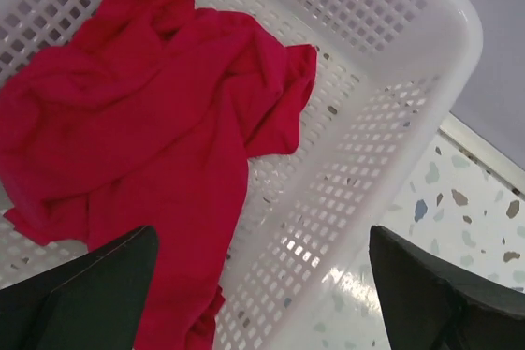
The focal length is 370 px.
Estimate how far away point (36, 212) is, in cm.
23.9
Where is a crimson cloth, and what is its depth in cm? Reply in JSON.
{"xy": [129, 127], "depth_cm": 26.0}
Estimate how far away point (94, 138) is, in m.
0.255
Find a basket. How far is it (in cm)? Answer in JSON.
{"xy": [395, 32], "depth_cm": 28.4}
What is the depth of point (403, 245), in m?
0.117
